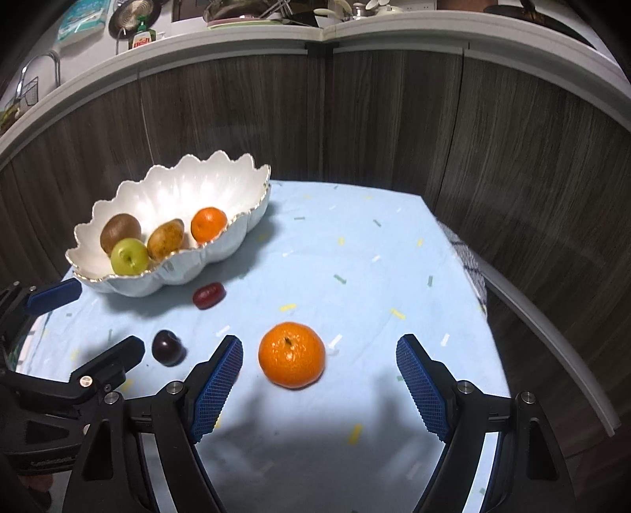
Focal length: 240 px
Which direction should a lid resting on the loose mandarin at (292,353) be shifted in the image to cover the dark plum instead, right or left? left
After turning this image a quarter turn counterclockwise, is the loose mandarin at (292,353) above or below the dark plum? above
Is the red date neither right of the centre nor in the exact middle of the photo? yes
